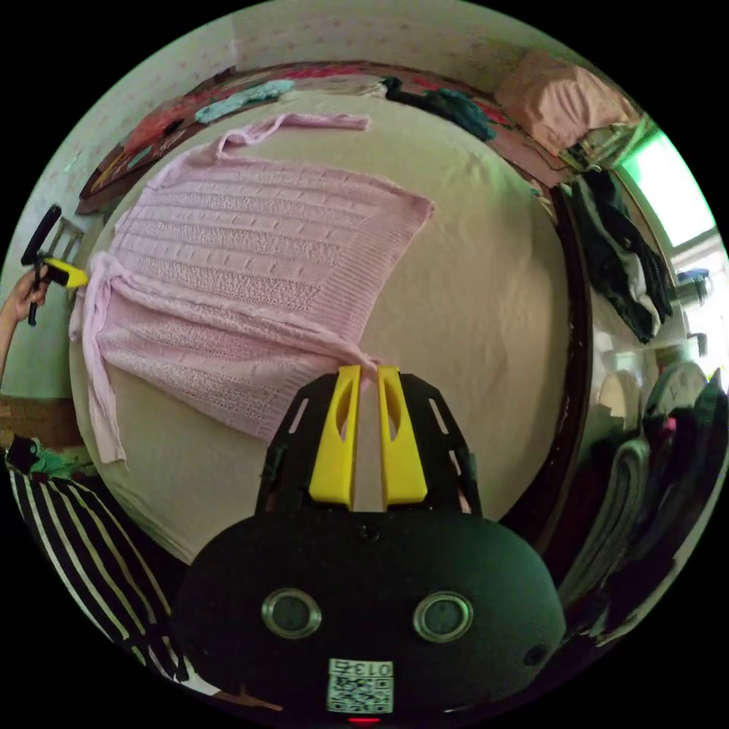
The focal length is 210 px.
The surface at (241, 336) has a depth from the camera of 7.4 inches.
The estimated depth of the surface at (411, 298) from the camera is 8.3 inches.
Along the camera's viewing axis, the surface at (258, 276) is 7.7 inches out.
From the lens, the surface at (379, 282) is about 8.2 inches away.
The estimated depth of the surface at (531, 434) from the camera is 8.5 inches.
